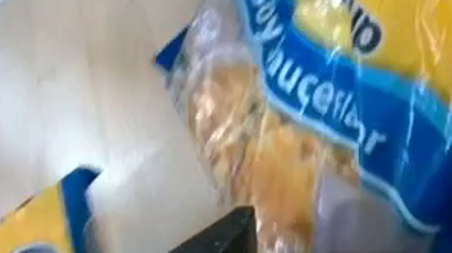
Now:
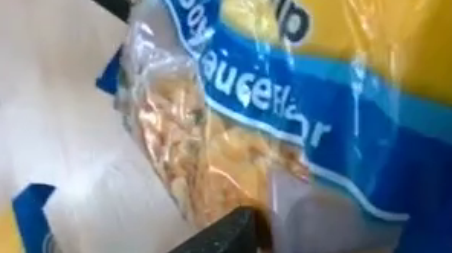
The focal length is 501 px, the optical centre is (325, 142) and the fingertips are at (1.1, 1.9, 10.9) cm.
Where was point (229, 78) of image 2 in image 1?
[293, 77]
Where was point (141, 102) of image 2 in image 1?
[196, 86]
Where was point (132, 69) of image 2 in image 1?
[192, 53]
